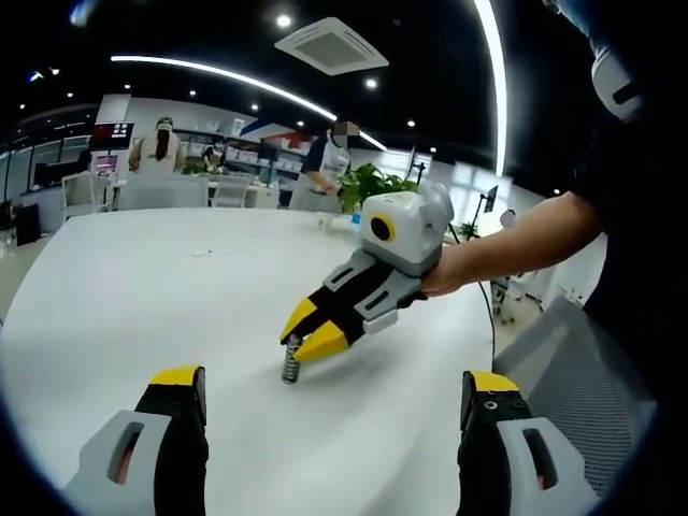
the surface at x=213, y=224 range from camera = 69.8 centimetres
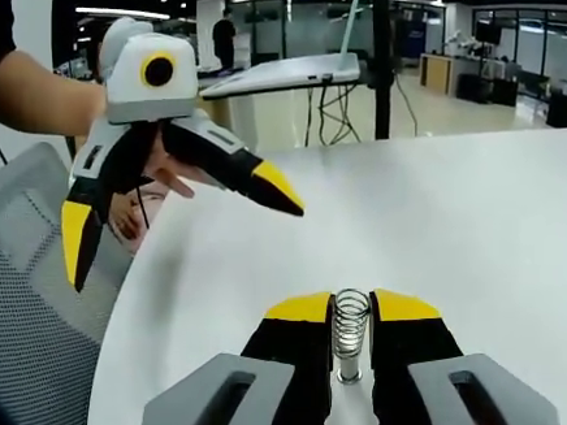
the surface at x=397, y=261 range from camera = 24.9 centimetres
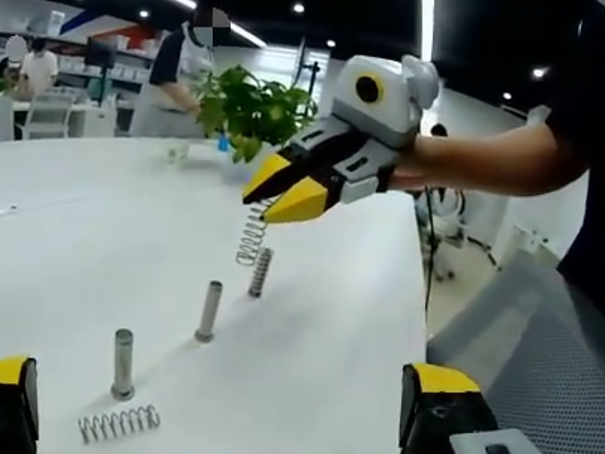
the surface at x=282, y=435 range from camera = 18.9 centimetres
